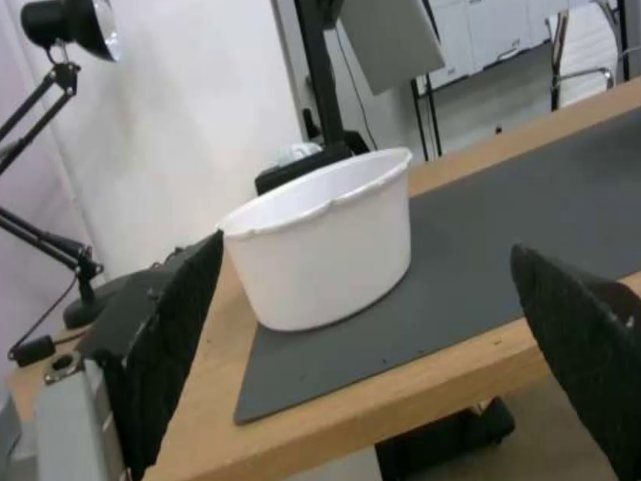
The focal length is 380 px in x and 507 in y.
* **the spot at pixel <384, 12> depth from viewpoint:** 177.1 centimetres.
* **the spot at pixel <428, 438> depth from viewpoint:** 122.8 centimetres.
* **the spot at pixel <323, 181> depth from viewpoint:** 52.9 centimetres.
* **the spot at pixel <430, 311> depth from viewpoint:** 33.5 centimetres.
